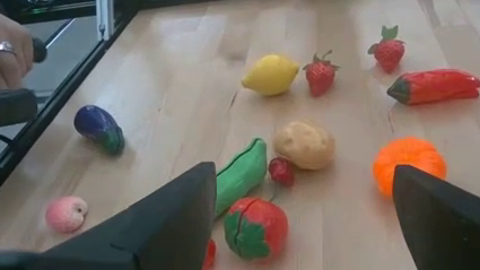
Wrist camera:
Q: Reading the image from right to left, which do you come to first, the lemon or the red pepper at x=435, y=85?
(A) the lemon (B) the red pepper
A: (B) the red pepper
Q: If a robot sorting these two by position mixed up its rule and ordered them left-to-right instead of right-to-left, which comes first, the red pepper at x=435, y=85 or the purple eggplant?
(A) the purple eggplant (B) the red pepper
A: (A) the purple eggplant
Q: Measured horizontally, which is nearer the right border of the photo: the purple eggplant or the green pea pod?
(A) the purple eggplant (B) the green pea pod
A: (B) the green pea pod
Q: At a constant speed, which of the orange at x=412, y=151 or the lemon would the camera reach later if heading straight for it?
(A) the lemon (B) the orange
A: (A) the lemon
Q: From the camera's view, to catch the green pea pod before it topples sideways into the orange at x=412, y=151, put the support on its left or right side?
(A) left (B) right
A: (B) right
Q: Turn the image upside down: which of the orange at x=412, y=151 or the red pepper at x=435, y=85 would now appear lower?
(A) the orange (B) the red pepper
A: (B) the red pepper
